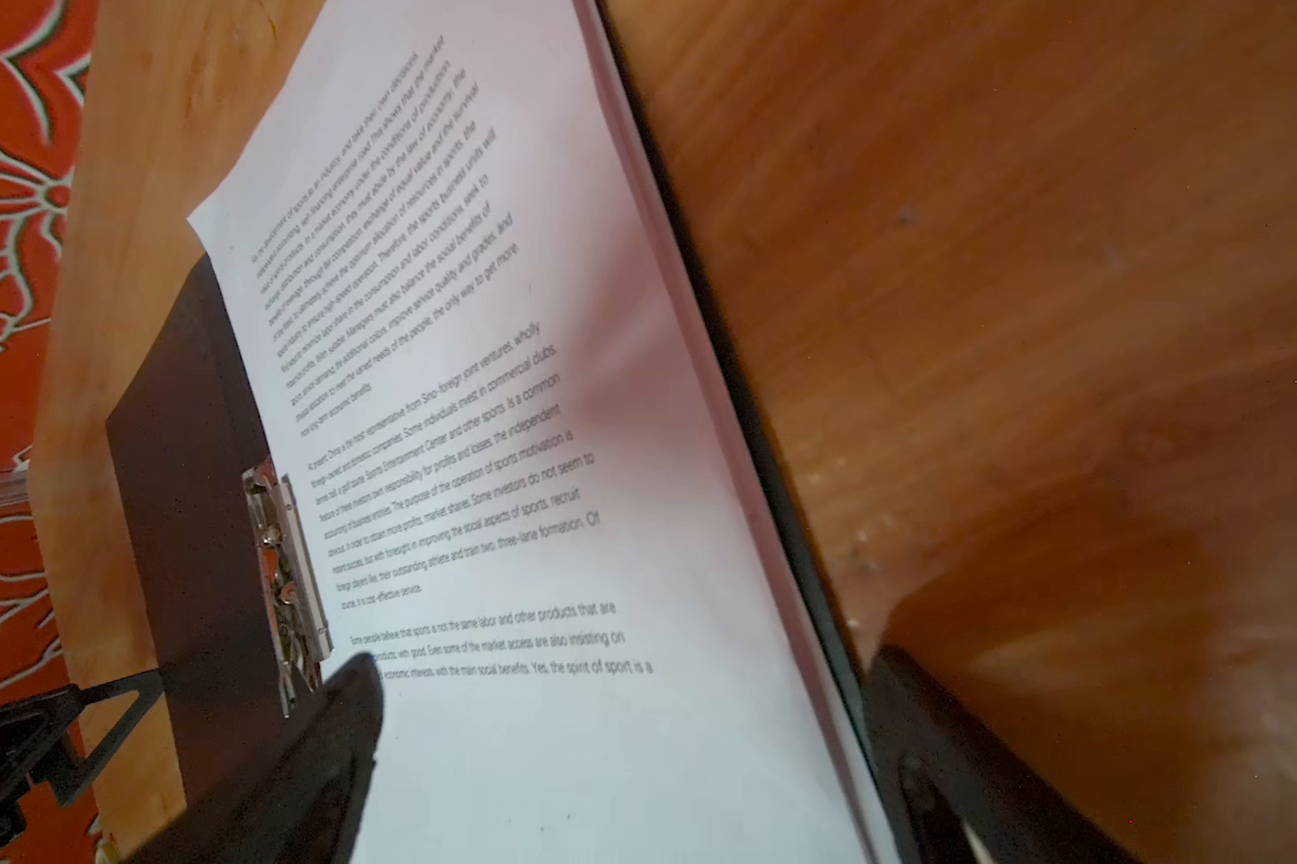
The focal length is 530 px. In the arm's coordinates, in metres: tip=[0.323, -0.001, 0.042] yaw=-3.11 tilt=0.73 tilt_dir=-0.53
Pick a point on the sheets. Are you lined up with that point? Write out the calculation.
Sheets: at (500, 325)
Going straight down, the gripper lands at: (692, 612)
Offset right in the image ≈ -0.057 m
Offset up in the image ≈ 0.057 m
Image right, in the arm's axes = (cos(yaw), sin(yaw)) = (cos(-3.11), sin(-3.11)) = (-1.000, -0.032)
Image up, in the arm's axes = (-sin(yaw), cos(yaw)) = (0.032, -1.000)
Move = offset right × image right + offset up × image up = -0.057 × (-1.000, -0.032) + 0.057 × (0.032, -1.000) = (0.059, -0.055) m
Goal = tip + move = (0.323, -0.001) + (0.059, -0.055) = (0.382, -0.056) m
Distance to move = √(0.059² + (-0.055)²) = 0.081 m
Lined up (within 0.02 m)? 0.081 ≥ 0.02, so no
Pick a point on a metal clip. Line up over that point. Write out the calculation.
Metal clip: at (282, 555)
Going straight down, the gripper lands at: (692, 612)
Offset right in the image ≈ -0.201 m
Offset up in the image ≈ -0.039 m (measured in the arm's xy plane; from this camera angle, the point appears above the landing spot)
Image right, in the arm's axes = (cos(yaw), sin(yaw)) = (cos(-3.11), sin(-3.11)) = (-1.000, -0.032)
Image up, in the arm's axes = (-sin(yaw), cos(yaw)) = (0.032, -1.000)
Move = offset right × image right + offset up × image up = -0.201 × (-1.000, -0.032) + (-0.039) × (0.032, -1.000) = (0.200, 0.045) m
Goal = tip + move = (0.323, -0.001) + (0.200, 0.045) = (0.523, 0.044) m
Distance to move = √(0.200² + 0.045²) = 0.205 m
Already lined up (within 0.02 m)? 0.205 ≥ 0.02, so no
